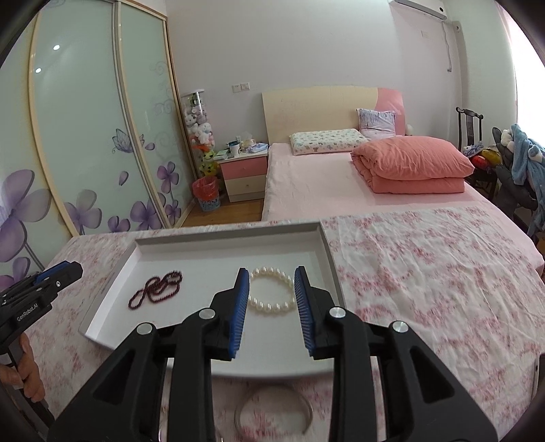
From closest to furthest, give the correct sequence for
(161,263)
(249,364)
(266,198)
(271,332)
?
(249,364)
(271,332)
(161,263)
(266,198)

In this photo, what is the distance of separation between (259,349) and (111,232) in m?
1.29

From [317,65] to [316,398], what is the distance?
229.5cm

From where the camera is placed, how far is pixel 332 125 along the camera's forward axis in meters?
1.89

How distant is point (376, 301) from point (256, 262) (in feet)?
0.55

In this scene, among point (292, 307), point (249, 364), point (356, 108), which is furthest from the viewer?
point (356, 108)

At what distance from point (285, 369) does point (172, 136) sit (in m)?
2.11

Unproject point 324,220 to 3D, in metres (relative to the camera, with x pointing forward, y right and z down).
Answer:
(0.358, 0.091, -0.001)

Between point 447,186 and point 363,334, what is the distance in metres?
1.27

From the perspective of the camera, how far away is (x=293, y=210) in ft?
3.27

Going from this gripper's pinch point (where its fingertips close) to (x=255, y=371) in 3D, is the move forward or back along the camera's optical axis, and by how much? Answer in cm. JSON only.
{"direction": "forward", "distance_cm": 3.4}

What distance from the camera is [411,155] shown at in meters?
0.88

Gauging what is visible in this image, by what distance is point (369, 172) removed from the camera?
3.724 feet

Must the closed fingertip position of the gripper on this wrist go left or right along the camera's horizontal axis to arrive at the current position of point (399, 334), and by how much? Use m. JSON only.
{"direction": "right", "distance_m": 0.046}

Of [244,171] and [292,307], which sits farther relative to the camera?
[244,171]

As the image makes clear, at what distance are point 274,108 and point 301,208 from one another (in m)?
1.33

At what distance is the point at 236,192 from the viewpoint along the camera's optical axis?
2037 millimetres

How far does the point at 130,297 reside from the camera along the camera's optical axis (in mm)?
253

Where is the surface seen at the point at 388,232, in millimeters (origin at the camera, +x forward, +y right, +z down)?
(306, 189, 18)

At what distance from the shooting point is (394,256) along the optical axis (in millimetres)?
259

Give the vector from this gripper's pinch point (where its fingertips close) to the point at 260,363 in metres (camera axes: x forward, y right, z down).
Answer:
(0.041, -0.013, 0.102)

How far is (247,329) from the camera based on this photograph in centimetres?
20.5

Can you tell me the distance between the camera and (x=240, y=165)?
1877 mm

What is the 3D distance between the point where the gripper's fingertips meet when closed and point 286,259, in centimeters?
16.0

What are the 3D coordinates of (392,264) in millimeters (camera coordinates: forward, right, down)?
(248, 163, 60)

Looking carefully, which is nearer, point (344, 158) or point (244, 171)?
point (344, 158)

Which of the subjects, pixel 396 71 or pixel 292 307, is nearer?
pixel 292 307
